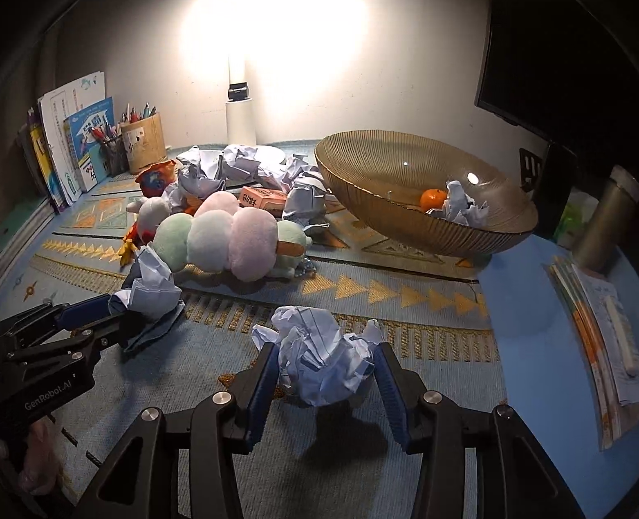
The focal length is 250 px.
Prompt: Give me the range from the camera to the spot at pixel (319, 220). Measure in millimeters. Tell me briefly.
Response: The distance from the camera to the spot at pixel (319, 220) is 260mm.

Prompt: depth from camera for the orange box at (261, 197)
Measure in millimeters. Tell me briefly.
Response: Measured from the camera, the orange box at (261, 197) is 238mm away.

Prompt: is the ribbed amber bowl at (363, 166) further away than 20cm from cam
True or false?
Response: True.

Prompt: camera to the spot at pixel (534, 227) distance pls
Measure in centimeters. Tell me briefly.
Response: The spot at pixel (534, 227) sits 17.2cm from the camera.

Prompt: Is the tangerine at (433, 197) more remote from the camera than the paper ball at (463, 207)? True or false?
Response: True.

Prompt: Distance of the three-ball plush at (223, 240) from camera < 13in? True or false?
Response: True.

